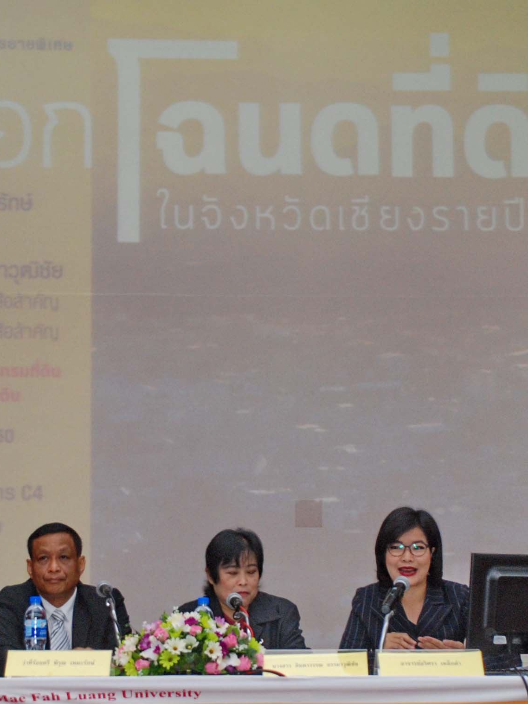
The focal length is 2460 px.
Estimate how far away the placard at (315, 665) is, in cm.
722.3
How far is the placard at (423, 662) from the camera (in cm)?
722.3
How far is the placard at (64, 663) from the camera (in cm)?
722.4
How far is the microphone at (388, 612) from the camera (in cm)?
741.2
